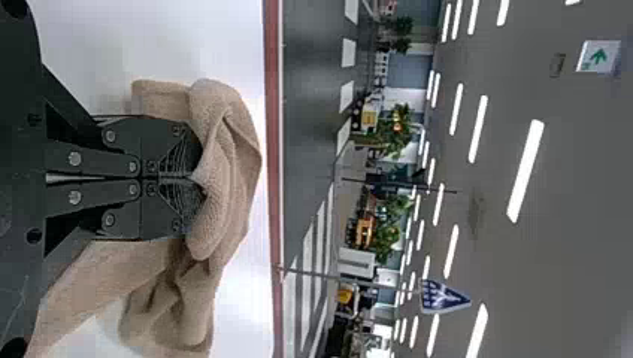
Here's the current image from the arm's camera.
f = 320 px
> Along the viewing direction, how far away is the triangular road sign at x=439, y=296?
319.8 cm
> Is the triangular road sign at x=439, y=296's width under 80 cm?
yes
